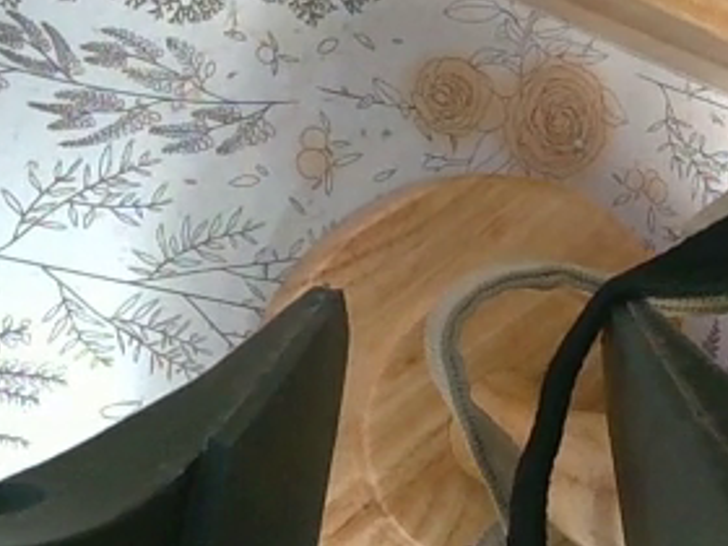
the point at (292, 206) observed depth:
0.320 meters.
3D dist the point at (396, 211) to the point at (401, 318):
0.032 meters.
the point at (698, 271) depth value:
0.139 meters.
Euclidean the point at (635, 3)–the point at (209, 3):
0.131 meters.
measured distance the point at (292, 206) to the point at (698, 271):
0.195 meters.
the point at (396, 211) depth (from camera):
0.308 meters.
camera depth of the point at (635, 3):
0.302 meters.
